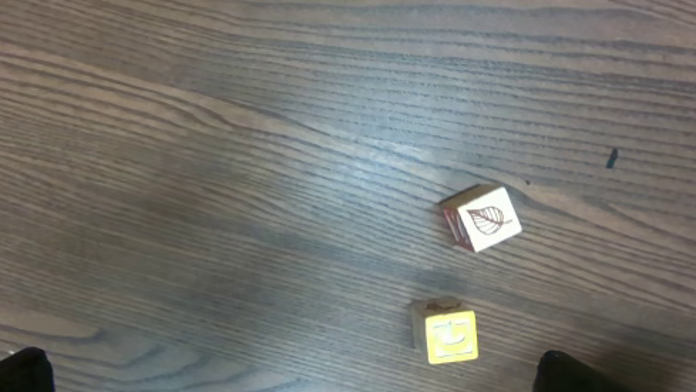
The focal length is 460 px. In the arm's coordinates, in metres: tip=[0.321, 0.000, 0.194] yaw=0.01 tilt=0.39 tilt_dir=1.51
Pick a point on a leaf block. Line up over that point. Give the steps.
Leaf block: pixel (484, 219)
Going straight down, the gripper lands at: (276, 244)
Error right in the image ≈ 0.121 m
Error up in the image ≈ 0.019 m
Image right, in the arm's axes = (cos(yaw), sin(yaw)) = (cos(0.01), sin(0.01)) = (1.000, 0.010)
Image up, in the arm's axes = (-sin(yaw), cos(yaw)) = (-0.010, 1.000)
Move = error right × image right + error up × image up = 0.121 × (1.000, 0.010) + 0.019 × (-0.010, 1.000) = (0.121, 0.020) m
New position = tip + move = (0.321, 0.000) + (0.121, 0.020) = (0.442, 0.020) m
Distance to move = √(0.121² + 0.020²) = 0.123 m
Lined up to begin with (within 0.02 m)? 0.123 ≥ 0.02, so no
